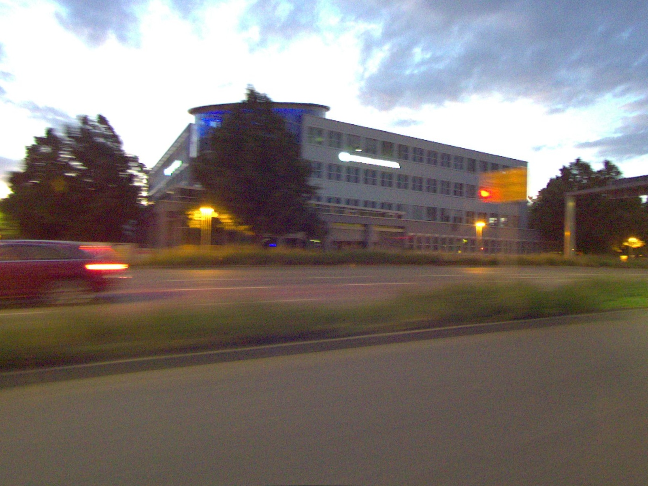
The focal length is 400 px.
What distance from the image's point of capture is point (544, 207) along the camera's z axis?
212 ft

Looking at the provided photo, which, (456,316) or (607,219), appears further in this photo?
(607,219)

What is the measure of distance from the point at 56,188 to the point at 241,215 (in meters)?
16.1

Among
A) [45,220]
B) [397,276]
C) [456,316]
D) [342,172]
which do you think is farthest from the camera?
[342,172]

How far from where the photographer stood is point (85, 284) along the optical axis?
356 inches

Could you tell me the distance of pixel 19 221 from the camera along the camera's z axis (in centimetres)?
3186

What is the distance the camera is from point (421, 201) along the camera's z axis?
53092 mm

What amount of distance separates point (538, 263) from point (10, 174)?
4545cm

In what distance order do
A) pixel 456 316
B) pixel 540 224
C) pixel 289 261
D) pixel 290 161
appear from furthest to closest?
pixel 540 224 → pixel 290 161 → pixel 289 261 → pixel 456 316

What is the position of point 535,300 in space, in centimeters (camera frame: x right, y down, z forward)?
(413, 108, 792)

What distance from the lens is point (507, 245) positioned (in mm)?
54261

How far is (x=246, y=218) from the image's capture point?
27547 millimetres

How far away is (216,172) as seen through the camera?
2774 cm

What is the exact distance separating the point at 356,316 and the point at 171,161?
56260 millimetres

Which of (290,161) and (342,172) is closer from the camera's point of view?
(290,161)

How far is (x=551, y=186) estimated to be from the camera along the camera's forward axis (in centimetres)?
6477

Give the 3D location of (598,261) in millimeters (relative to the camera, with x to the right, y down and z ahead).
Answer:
(25738, 1679, 38120)

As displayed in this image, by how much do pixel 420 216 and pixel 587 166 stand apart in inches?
918

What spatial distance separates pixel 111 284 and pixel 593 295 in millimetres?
10666

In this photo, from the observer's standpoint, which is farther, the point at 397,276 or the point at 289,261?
the point at 289,261

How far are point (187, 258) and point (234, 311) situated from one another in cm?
1746

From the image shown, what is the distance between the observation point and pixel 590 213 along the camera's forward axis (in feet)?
175

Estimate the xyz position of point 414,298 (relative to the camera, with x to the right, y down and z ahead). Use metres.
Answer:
(1.73, 1.03, 7.70)
